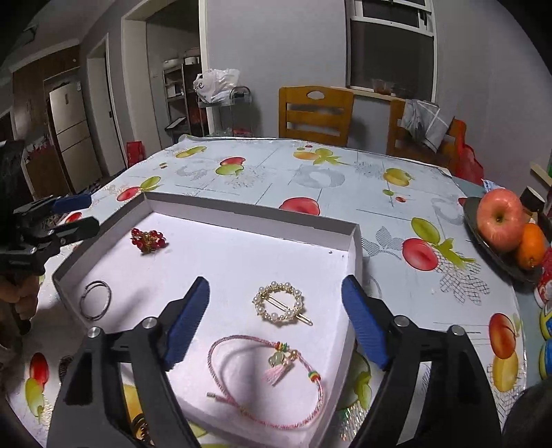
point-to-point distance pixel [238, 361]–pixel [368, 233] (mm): 200
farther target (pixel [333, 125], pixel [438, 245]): pixel [333, 125]
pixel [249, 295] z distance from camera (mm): 179
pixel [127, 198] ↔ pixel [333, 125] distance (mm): 990
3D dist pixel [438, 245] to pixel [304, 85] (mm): 1164
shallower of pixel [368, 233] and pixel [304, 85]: pixel [368, 233]
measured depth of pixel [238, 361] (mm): 131
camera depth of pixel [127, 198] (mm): 339
